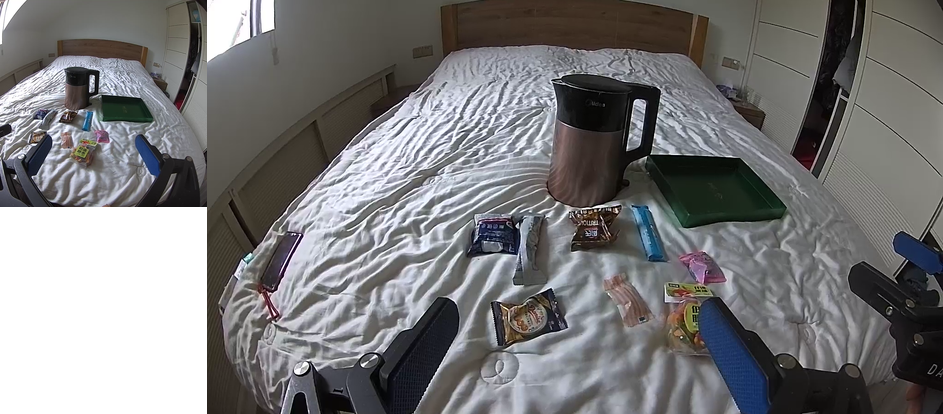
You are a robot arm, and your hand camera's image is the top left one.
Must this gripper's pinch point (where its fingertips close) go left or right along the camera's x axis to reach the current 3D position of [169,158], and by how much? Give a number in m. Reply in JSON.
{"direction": "right", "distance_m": 0.072}

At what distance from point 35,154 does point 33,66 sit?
221.3 cm

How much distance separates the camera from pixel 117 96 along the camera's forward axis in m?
0.67

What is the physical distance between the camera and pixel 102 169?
0.28 metres

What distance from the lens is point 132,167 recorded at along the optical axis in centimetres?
29.3

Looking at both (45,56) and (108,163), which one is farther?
(45,56)

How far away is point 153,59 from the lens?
1.80m

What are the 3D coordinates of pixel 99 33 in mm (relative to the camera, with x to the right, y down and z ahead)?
(-46, -1381, 1577)

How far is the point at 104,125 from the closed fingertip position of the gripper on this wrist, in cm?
35.1

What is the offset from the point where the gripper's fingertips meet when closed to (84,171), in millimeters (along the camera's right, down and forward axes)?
(-46, 188, 144)

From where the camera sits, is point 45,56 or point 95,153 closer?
point 95,153

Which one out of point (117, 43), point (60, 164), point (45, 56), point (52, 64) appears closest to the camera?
point (60, 164)

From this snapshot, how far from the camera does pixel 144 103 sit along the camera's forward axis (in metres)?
0.68

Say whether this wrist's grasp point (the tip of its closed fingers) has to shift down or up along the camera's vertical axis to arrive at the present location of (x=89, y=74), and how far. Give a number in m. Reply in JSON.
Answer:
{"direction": "up", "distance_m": 0.195}

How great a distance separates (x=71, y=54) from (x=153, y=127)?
1943 mm

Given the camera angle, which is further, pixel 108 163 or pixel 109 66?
pixel 109 66

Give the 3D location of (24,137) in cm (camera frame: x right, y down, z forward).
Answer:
(-35.6, 15.4, 32.0)

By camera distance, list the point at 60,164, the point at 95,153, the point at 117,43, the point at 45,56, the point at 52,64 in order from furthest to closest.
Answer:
the point at 45,56 → the point at 117,43 → the point at 52,64 → the point at 95,153 → the point at 60,164

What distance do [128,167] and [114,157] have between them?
6.9cm

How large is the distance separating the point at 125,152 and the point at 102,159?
3.97 inches

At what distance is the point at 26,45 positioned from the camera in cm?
118.7

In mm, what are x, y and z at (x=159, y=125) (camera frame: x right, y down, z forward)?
(333, 124, 501)

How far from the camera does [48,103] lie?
1.788 ft

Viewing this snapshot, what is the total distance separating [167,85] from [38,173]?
2.25 m

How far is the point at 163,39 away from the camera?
1496 millimetres

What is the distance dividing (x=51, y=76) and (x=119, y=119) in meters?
0.91

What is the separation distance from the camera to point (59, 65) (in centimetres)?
134.1
